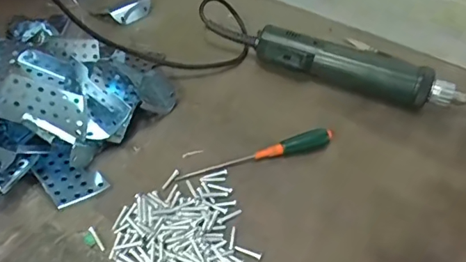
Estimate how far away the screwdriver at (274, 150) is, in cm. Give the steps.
Opposite edges: (177, 180), (330, 129)
Actual span parallel to the image plane ≈ 14.6 cm
Apparent span = √((330 − 177)² + (180 − 129)²) = 161 px
Focal length ≈ 470 px
Distance from the camera = focal length × actual span ÷ apparent span = 470 × 14.6 ÷ 161 = 42.6 cm
